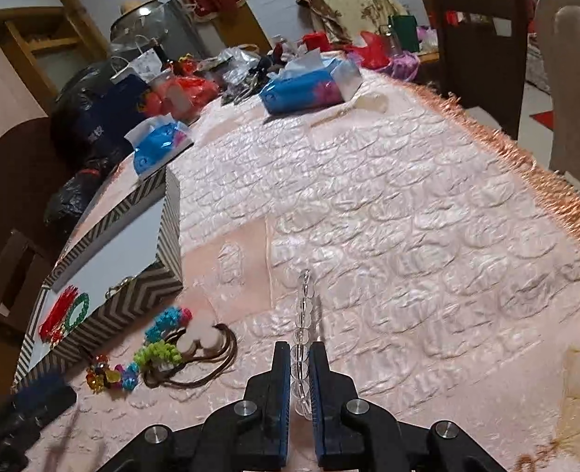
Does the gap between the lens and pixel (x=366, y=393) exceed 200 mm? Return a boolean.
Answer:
false
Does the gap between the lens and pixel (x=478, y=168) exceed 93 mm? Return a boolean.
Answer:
true
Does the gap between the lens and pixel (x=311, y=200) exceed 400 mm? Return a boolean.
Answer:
false
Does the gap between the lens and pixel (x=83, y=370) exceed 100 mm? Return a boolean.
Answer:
true
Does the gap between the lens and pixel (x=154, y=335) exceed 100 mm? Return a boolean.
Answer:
true
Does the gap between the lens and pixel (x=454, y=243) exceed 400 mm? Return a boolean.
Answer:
false
